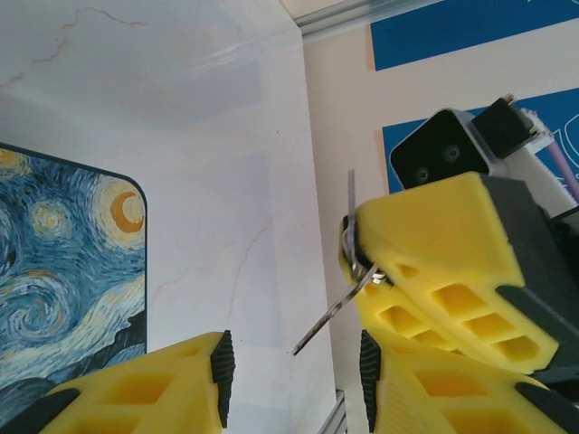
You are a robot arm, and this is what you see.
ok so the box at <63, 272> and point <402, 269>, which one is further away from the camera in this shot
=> The box at <63, 272>.
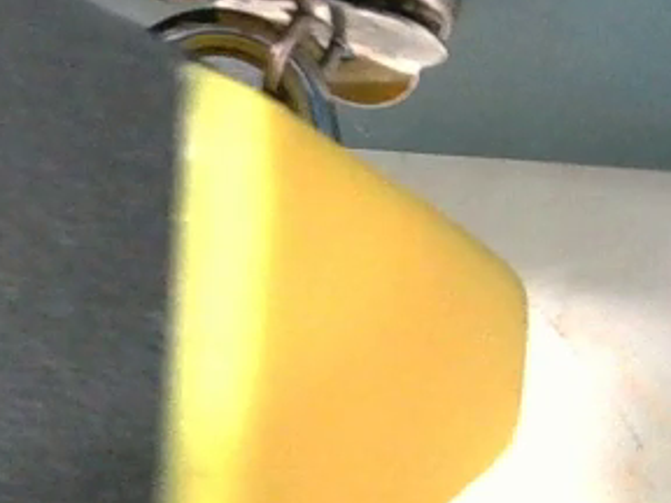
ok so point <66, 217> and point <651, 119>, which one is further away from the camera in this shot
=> Point <651, 119>.
